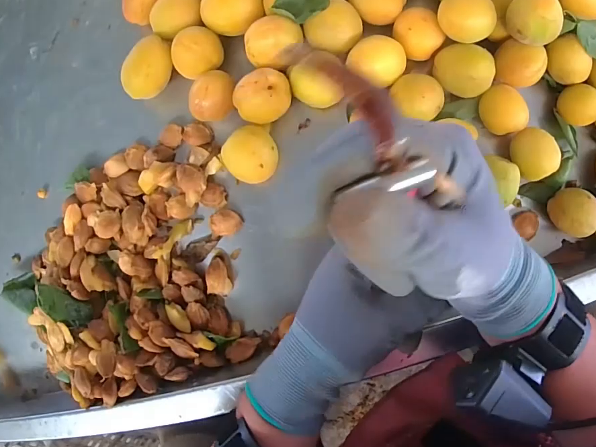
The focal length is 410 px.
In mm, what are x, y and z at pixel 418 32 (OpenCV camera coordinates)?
(81, -146, 280)

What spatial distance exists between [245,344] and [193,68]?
0.22 m

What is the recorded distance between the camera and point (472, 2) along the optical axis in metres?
0.26

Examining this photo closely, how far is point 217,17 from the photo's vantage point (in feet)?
0.96

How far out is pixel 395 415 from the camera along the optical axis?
0.41 meters

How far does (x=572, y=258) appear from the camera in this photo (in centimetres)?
29.9

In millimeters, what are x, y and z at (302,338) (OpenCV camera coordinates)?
(0, 67, 241)

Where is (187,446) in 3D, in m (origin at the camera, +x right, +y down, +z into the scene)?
(-0.107, 0.177, 0.304)

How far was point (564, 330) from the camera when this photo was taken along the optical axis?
0.611 feet

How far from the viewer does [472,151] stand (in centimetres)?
15.2

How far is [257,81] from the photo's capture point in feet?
0.93

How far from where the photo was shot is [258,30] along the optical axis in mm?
289

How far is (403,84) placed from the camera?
293mm
